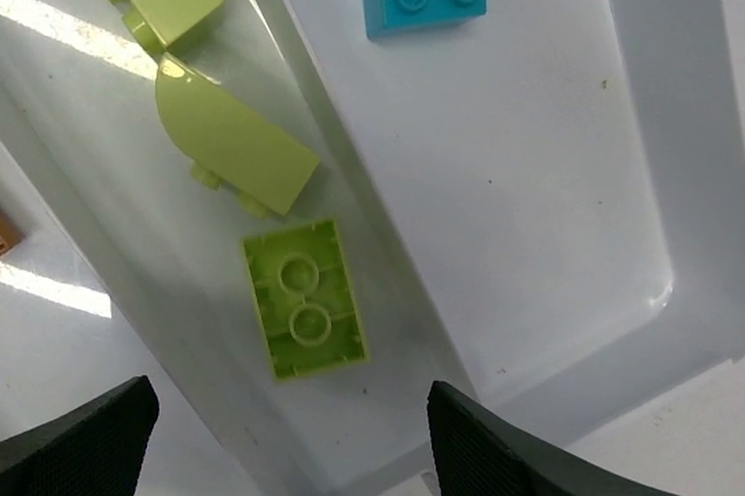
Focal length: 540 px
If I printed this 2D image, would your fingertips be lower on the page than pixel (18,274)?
Yes.
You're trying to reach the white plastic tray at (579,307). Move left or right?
Right.
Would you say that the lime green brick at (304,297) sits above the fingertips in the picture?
Yes.
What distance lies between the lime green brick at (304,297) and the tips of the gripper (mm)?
34 mm.
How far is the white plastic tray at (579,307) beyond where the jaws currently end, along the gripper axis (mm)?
62 mm.
